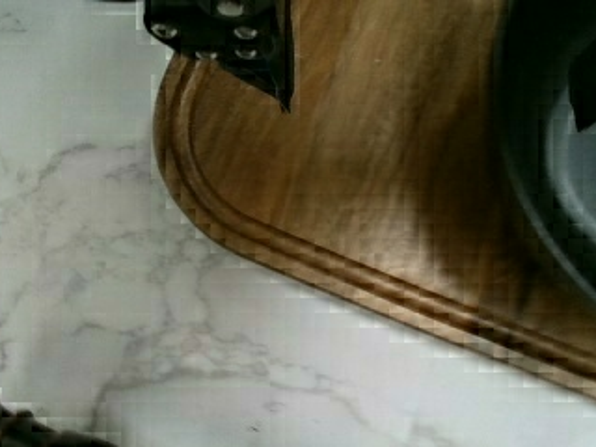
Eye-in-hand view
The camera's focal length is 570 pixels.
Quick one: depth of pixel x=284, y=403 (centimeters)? 24 cm.
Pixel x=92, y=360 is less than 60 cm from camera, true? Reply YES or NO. YES.
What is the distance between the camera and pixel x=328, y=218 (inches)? Depth: 9 in.
